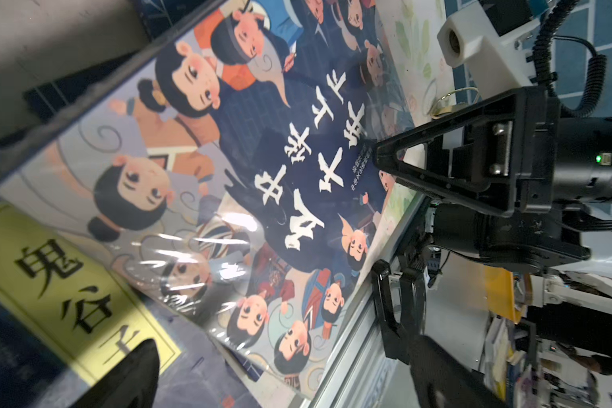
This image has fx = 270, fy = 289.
Query: Is the yellow label at pixel [49, 284] rightward of where the gripper currently is? Return JSON.
Result: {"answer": false}
Query: Robot self-check: advance 90 mm in gripper direction; still short of the large cartoon-face book at pixel [242, 164]? Return JSON.
Result: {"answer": false}
Query: Sideways and up-down adjustment to point the claw at the large cartoon-face book at pixel [242, 164]? Measure in millimeters. Return JSON. Positive means right and up.
Result: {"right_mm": -17, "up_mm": 45}
Query: Looking down the gripper's axis, how far ahead of the tips is the yellow label at pixel [49, 284]? Measure in millimeters. Return JSON.
Result: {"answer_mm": 10}
Query: For the yellow label at pixel [49, 284], give the up-or-down offset from the gripper's boresight in the wrist image. Measure in millimeters. Return JSON. Use signs: + is up.
Result: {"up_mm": 20}
